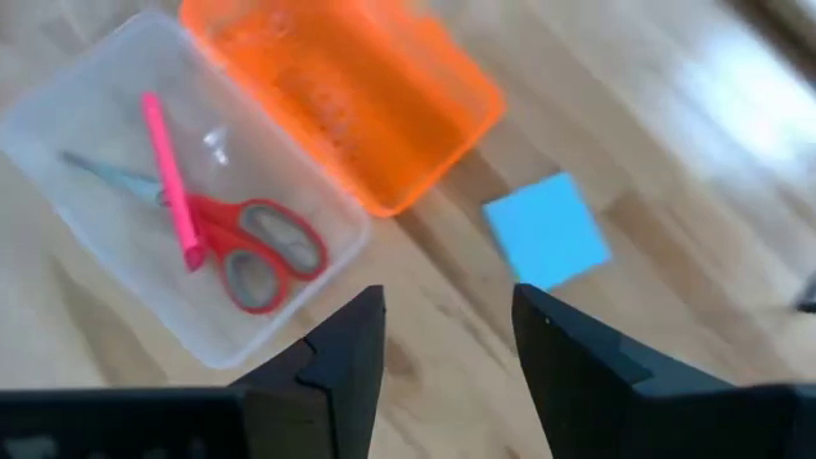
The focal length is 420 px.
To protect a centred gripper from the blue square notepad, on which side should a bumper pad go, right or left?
Right.
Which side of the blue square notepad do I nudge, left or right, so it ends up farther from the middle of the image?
Left.
